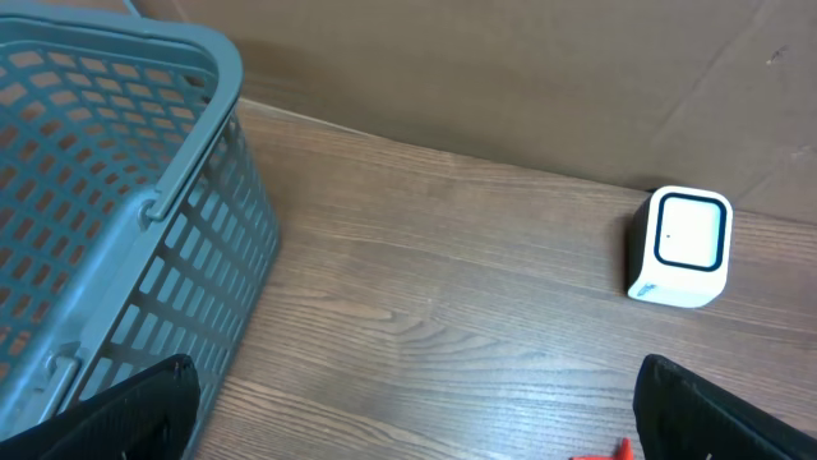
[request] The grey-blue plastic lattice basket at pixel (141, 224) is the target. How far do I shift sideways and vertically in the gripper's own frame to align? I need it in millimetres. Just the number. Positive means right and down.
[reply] -181, 45
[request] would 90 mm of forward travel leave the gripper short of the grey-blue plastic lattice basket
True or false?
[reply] True.
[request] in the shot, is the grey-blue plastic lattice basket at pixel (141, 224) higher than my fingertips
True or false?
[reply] True.
